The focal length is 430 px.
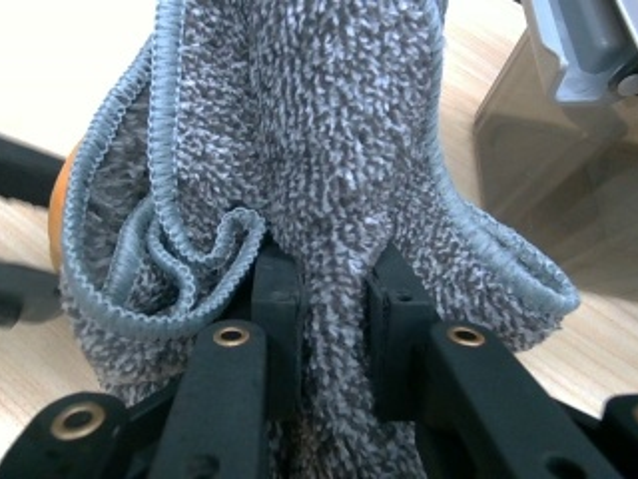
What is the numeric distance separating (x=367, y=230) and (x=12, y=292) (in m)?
0.104

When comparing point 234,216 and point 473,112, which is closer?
point 234,216

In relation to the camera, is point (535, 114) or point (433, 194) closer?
point (433, 194)

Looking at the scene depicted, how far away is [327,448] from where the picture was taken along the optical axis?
0.250 ft

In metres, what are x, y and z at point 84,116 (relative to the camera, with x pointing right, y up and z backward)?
(-0.128, 0.067, -0.226)

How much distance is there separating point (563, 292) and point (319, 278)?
2.08 inches

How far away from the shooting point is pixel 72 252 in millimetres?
85

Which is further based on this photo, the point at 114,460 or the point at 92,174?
the point at 92,174

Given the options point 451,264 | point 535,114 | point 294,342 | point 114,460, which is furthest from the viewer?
point 535,114

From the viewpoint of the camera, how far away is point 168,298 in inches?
3.49

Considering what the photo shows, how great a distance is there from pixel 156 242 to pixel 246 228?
0.019 meters

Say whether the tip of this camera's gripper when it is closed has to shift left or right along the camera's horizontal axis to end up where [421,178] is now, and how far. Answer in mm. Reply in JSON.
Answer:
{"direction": "right", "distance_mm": 23}

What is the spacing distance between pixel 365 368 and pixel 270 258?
28 mm

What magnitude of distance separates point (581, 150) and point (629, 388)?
0.127 m

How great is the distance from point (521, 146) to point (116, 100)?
19.4cm

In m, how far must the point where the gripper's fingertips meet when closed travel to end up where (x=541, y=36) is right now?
0.118

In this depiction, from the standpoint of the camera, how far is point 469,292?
0.321 feet

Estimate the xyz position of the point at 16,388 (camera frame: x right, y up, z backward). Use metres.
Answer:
(-0.119, -0.059, -0.160)

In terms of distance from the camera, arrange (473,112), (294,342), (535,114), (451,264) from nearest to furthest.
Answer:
(294,342) → (451,264) → (535,114) → (473,112)

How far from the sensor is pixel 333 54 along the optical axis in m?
0.083

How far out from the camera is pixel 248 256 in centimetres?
8.8

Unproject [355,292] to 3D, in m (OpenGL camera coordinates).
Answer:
(0.007, -0.010, -0.084)

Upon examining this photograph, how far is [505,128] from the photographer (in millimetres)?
242

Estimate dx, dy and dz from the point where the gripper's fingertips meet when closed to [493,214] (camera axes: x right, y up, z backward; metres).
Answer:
(0.095, 0.020, -0.131)

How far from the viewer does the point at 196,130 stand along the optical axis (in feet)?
0.290

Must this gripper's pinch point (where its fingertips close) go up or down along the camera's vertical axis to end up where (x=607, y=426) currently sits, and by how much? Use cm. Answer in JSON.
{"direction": "down", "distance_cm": 1.9}

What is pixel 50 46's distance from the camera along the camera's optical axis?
0.802ft
